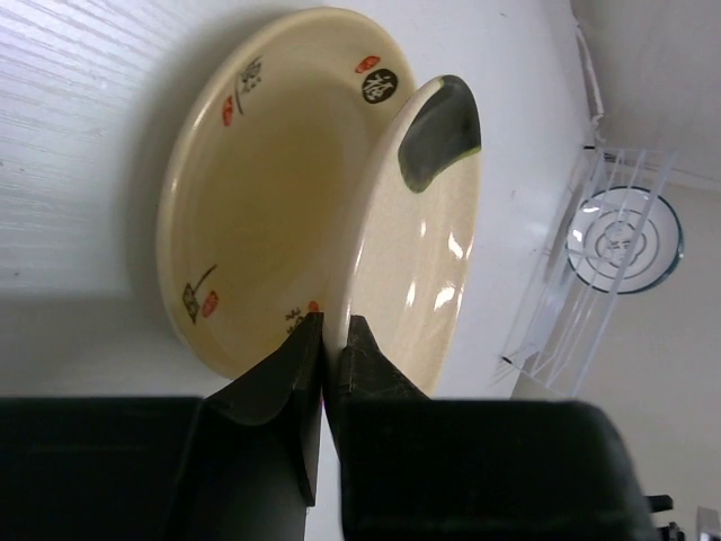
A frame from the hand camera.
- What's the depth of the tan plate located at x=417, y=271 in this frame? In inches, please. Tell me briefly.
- Depth: 8.5 inches.
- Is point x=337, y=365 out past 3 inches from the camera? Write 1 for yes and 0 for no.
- 1
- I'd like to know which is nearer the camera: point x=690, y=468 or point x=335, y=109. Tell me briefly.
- It's point x=335, y=109.
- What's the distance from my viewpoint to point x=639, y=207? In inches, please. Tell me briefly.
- About 28.2 inches from the camera.
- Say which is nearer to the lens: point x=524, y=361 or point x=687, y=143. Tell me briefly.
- Point x=687, y=143 is in front.
